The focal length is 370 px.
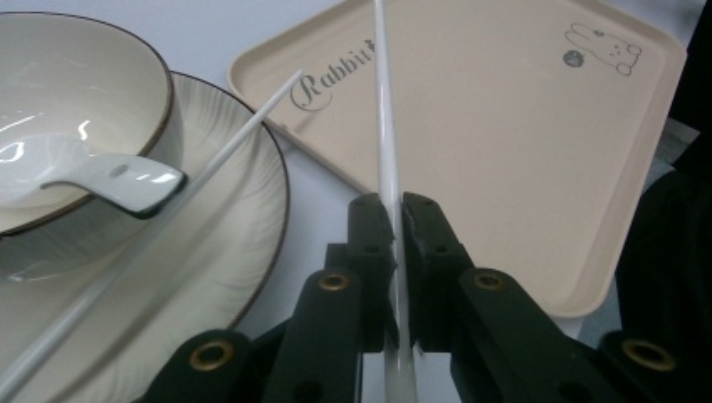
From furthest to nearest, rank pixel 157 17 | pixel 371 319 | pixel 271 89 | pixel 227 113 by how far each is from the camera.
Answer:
pixel 157 17
pixel 271 89
pixel 227 113
pixel 371 319

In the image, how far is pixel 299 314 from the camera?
2.47 inches

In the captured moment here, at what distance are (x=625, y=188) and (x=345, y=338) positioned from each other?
0.27 m

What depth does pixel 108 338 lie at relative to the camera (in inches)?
5.88

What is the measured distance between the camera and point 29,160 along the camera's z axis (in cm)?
15.9

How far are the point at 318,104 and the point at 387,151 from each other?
137 mm

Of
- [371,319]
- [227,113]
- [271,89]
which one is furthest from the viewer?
[271,89]

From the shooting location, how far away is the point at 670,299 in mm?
278

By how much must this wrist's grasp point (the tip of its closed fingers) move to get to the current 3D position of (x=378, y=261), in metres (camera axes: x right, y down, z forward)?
(-0.005, 0.005, -0.036)

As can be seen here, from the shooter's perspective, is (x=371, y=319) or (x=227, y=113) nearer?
(x=371, y=319)

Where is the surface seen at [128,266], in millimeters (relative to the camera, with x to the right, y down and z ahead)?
(-104, 29, 165)

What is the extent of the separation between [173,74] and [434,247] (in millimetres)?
193

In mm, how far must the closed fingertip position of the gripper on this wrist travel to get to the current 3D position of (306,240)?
90

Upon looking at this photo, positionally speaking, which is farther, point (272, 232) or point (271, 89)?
point (271, 89)

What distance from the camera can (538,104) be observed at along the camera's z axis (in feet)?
0.95

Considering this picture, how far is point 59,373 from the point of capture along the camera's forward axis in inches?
5.51

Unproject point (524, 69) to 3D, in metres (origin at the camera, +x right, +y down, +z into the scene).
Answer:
(0.146, -0.114, 0.314)

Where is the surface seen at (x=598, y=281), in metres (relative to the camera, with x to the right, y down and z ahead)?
(0.133, 0.044, 0.198)

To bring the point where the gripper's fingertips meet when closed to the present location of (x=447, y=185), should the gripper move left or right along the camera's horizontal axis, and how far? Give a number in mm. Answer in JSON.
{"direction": "right", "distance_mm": 48}

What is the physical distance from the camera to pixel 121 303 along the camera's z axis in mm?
158

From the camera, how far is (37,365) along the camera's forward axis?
141 millimetres

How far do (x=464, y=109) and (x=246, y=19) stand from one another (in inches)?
7.44

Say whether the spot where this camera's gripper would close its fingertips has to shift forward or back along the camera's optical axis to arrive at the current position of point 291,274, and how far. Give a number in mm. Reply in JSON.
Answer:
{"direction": "forward", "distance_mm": 70}

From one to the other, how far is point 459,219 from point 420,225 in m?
0.14

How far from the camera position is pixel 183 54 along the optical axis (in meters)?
0.26

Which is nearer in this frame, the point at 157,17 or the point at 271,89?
the point at 271,89

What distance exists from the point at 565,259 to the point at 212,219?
0.654 feet
